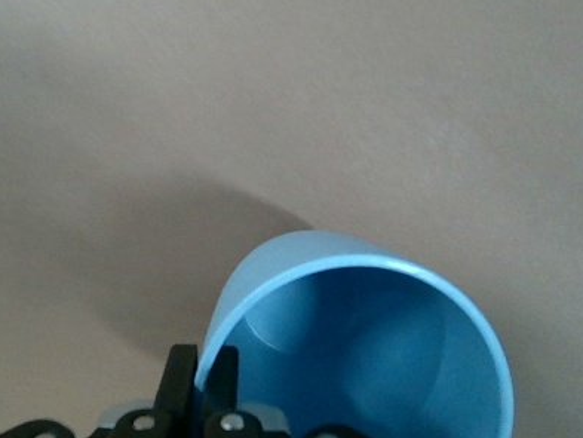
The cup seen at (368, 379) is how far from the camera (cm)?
21.0
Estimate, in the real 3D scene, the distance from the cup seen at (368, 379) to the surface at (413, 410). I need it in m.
0.029
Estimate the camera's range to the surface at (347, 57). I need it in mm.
238
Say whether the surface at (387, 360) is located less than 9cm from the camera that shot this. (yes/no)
No.
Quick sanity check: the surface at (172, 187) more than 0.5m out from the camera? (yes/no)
No.
